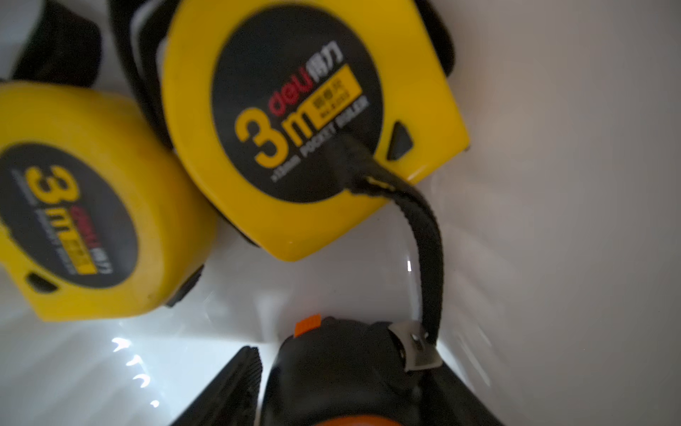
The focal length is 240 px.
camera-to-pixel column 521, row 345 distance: 0.107 m
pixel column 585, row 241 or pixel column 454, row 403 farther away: pixel column 585, row 241
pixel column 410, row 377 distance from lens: 0.068 m
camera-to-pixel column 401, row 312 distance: 0.096 m
